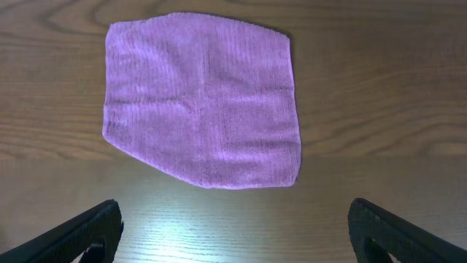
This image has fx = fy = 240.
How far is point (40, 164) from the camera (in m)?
0.403
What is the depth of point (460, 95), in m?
0.330
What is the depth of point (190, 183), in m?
0.365
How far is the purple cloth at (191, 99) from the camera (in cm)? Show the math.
Physical size: about 30.5 cm
Edges: (106, 97), (295, 103)
Apparent size = sqrt((295 - 106)^2 + (103 - 97)^2) = 189 px
Distance from the camera = focal length * physical size / apparent size = 240 * 30.5 / 189 = 38.7 cm
